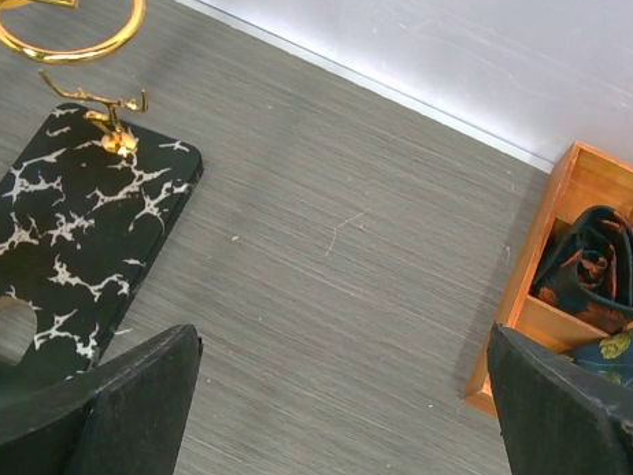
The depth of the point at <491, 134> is 54.9 cm.
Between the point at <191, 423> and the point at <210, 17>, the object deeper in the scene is the point at <210, 17>.
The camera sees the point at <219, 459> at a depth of 39.2 cm.
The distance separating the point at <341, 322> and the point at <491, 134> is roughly 25.8 cm.
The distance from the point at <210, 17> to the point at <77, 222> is 26.9 cm.
